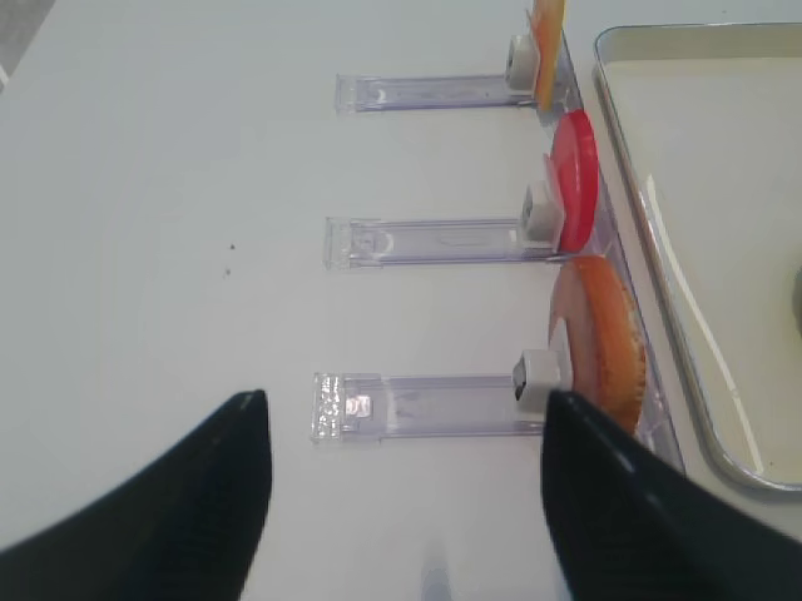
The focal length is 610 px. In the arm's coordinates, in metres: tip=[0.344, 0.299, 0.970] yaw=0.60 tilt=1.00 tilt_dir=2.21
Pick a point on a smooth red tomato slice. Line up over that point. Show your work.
Smooth red tomato slice: pixel (578, 182)
Going straight down, the gripper lands at: (432, 591)
Error right in the image ≈ 0.091 m
Error up in the image ≈ 0.195 m
Image right, in the arm's axes = (cos(yaw), sin(yaw)) = (cos(0.60), sin(0.60)) = (0.825, 0.565)
Image up, in the arm's axes = (-sin(yaw), cos(yaw)) = (-0.565, 0.825)
Move = error right · image right + error up · image up = 0.091 · (0.825, 0.565) + 0.195 · (-0.565, 0.825) = (-0.035, 0.212) m
Goal = tip + move = (0.344, 0.299) + (-0.035, 0.212) = (0.309, 0.511) m
Distance to move = √((-0.035)² + 0.212²) = 0.215 m
Lined up already (within 0.02 m)? 0.215 ≥ 0.02, so no
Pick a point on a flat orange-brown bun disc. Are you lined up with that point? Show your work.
Flat orange-brown bun disc: pixel (608, 338)
Going straight down, the gripper lands at: (432, 591)
Error right in the image ≈ 0.074 m
Error up in the image ≈ 0.072 m
Image right, in the arm's axes = (cos(yaw), sin(yaw)) = (cos(0.60), sin(0.60)) = (0.825, 0.565)
Image up, in the arm's axes = (-sin(yaw), cos(yaw)) = (-0.565, 0.825)
Move = error right · image right + error up · image up = 0.074 · (0.825, 0.565) + 0.072 · (-0.565, 0.825) = (0.020, 0.101) m
Goal = tip + move = (0.344, 0.299) + (0.020, 0.101) = (0.364, 0.400) m
Distance to move = √(0.020² + 0.101²) = 0.103 m
Lined up (within 0.02 m)? 0.103 ≥ 0.02, so no
